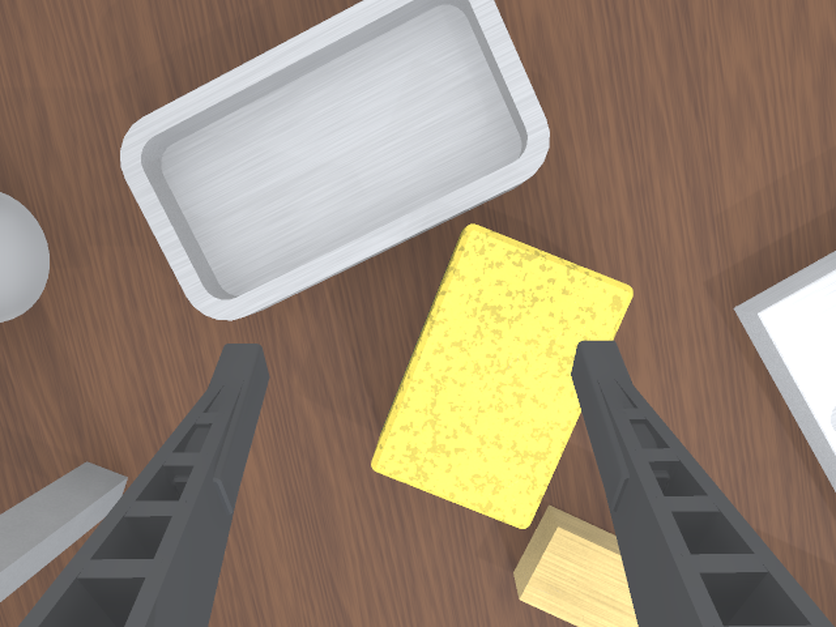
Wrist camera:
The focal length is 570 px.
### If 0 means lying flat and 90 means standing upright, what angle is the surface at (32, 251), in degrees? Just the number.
84

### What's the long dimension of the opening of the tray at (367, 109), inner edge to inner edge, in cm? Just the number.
12

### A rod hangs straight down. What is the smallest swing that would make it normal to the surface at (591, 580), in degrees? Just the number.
0

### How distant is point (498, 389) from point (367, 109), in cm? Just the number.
10

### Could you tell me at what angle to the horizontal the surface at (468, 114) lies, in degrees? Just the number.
0

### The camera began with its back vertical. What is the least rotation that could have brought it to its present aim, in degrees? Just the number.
83

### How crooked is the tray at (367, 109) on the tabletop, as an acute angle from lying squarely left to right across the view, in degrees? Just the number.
26

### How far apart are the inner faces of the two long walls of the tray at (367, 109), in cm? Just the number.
6

